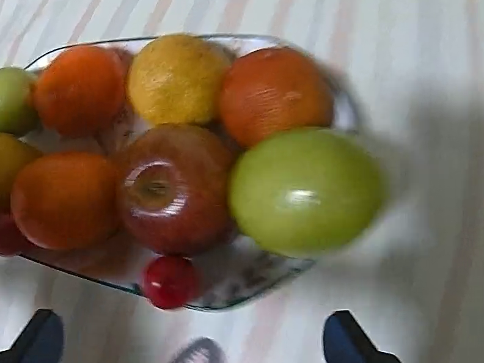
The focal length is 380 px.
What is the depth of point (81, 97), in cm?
21.3
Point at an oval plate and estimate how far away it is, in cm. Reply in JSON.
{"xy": [236, 271], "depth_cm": 18.7}
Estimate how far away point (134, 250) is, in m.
0.212
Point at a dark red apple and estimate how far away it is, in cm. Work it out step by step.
Position in the image: (172, 198)
Edge pixels: (172, 254), (177, 124)
Apparent span = √((177 - 172)² + (254 - 124)²) = 130 px
Actual span ≈ 5.8 cm
Depth = focal length · actual span / apparent span = 380 · 5.8 / 130 = 17.0 cm
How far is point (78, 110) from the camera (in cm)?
21.6
